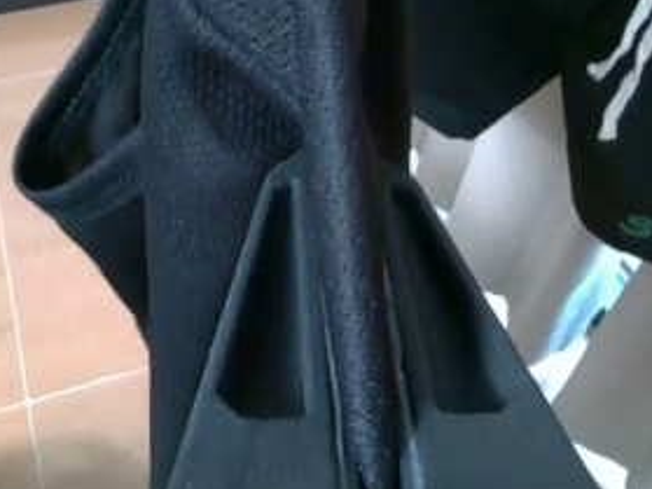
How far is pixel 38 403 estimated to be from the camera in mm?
1074

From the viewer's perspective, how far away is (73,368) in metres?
1.112

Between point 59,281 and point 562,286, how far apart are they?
768 millimetres

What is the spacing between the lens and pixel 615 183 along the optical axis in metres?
0.634

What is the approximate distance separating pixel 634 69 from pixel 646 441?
66.5cm

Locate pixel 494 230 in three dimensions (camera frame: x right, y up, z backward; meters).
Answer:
(0.257, 0.022, -1.171)

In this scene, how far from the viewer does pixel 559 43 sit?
57.5 centimetres

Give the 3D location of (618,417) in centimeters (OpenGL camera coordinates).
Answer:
(39.6, -23.5, -105.2)

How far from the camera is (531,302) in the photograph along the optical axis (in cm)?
112.2

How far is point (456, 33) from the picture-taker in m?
0.620

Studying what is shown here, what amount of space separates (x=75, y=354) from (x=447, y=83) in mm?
738

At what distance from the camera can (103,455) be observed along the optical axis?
1039 mm

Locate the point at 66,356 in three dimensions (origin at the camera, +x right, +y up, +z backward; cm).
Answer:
(-39.2, -16.9, -112.1)

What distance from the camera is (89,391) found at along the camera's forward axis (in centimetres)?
109.2

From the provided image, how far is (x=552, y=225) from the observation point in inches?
40.64
